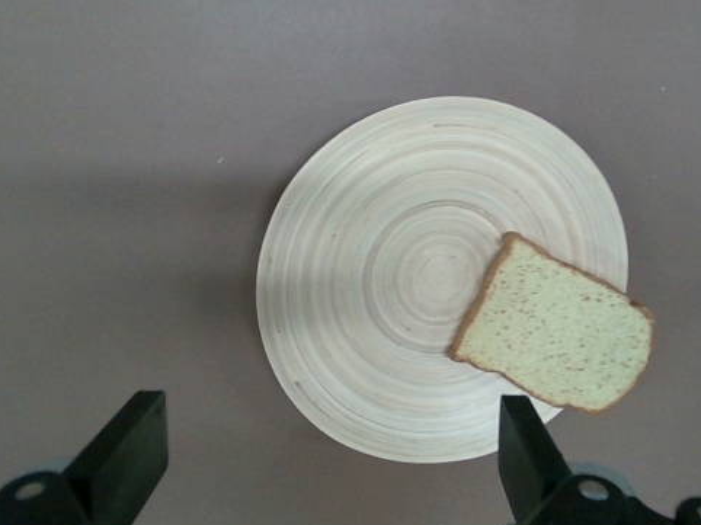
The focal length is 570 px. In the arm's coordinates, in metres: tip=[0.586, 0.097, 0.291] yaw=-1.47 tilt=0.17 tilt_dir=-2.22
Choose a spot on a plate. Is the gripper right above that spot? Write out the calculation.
Plate: pixel (381, 243)
Spot straight below the gripper: (312, 206)
Gap right in the picture ≈ 0.054 m
Gap up in the picture ≈ -0.039 m
Picture right, in the arm's axes = (cos(yaw), sin(yaw)) = (cos(-1.47), sin(-1.47)) = (0.101, -0.995)
Picture up, in the arm's axes = (-sin(yaw), cos(yaw)) = (0.995, 0.101)
Move = gap right * picture right + gap up * picture up = 0.054 * (0.101, -0.995) + (-0.039) * (0.995, 0.101) = (-0.033, -0.058) m
New position = tip + move = (0.586, 0.097) + (-0.033, -0.058) = (0.553, 0.039) m
Distance to move = sqrt((-0.033)^2 + (-0.058)^2) = 0.067 m
Lined up (within 0.02 m)? 0.067 >= 0.02, so no
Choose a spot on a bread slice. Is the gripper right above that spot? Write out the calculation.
Bread slice: pixel (546, 325)
Spot straight below the gripper: (312, 206)
Gap right in the picture ≈ 0.182 m
Gap up in the picture ≈ -0.104 m
Picture right, in the arm's axes = (cos(yaw), sin(yaw)) = (cos(-1.47), sin(-1.47)) = (0.101, -0.995)
Picture up, in the arm's axes = (-sin(yaw), cos(yaw)) = (0.995, 0.101)
Move = gap right * picture right + gap up * picture up = 0.182 * (0.101, -0.995) + (-0.104) * (0.995, 0.101) = (-0.085, -0.192) m
New position = tip + move = (0.586, 0.097) + (-0.085, -0.192) = (0.501, -0.095) m
Distance to move = sqrt((-0.085)^2 + (-0.192)^2) = 0.210 m
Lined up (within 0.02 m)? 0.210 >= 0.02, so no
